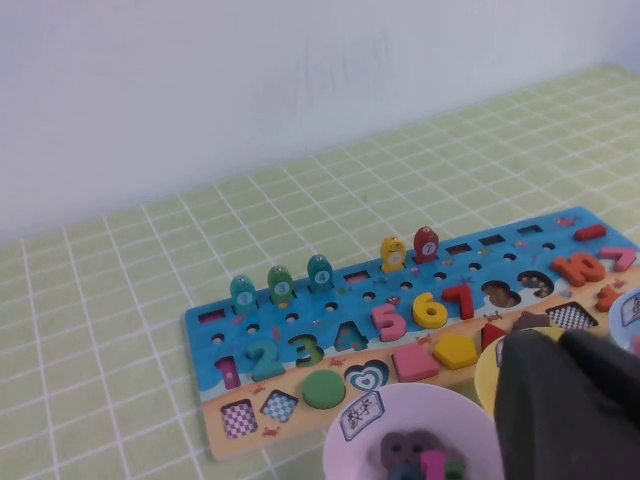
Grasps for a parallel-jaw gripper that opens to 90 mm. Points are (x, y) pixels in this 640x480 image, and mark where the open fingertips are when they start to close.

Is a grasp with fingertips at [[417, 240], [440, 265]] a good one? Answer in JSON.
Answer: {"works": true}

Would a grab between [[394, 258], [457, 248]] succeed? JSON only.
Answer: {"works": false, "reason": "blocked"}

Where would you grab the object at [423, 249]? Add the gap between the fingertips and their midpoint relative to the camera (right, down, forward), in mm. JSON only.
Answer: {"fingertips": [[393, 249], [460, 258]], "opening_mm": 69, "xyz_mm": [107, 6, 623]}

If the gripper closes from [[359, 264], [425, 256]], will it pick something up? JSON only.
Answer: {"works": false, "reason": "blocked"}

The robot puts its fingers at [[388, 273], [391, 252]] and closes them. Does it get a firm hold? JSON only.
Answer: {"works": true}

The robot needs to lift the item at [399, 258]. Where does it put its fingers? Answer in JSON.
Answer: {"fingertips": [[374, 263], [411, 261]]}

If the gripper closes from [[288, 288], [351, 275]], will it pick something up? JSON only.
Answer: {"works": false, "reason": "blocked"}

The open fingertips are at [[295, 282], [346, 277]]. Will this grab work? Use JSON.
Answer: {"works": true}

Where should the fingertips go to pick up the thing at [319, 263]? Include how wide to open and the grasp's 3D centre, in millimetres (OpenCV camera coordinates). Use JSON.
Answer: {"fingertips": [[300, 285], [340, 279]], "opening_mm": 41, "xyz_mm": [-1, 35, 600]}

